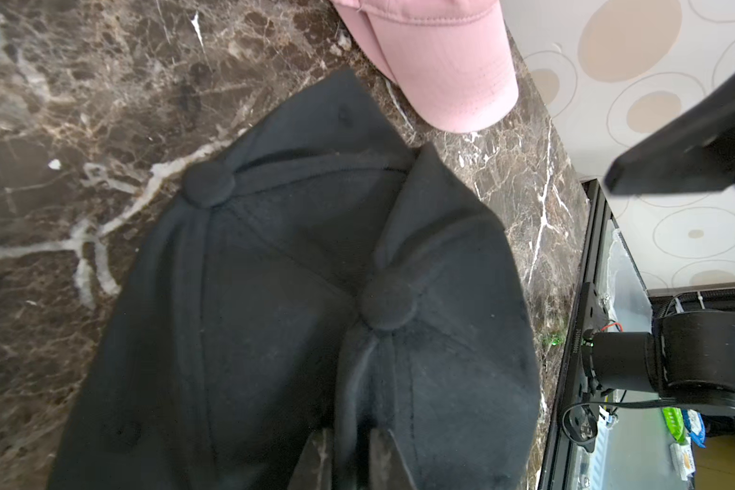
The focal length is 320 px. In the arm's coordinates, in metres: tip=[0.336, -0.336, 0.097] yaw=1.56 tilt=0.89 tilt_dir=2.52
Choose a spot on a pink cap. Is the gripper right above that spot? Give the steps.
Pink cap: at (440, 55)
Going straight down, the gripper lands at: (254, 403)
Offset right in the picture ≈ 0.113 m
Offset up in the picture ≈ 0.224 m
Picture right, in the arm's axes = (cos(yaw), sin(yaw)) = (cos(1.56), sin(1.56)) = (0.011, 1.000)
Picture up, in the arm's axes = (-sin(yaw), cos(yaw)) = (-1.000, 0.011)
Move = offset right × picture right + offset up × picture up = 0.113 × (0.011, 1.000) + 0.224 × (-1.000, 0.011) = (-0.223, 0.115) m
New position = tip + move = (0.336, -0.336) + (-0.223, 0.115) = (0.113, -0.221) m
Length of the move = √((-0.223)² + 0.115²) = 0.251 m
Lined up (within 0.02 m)? 0.251 ≥ 0.02, so no
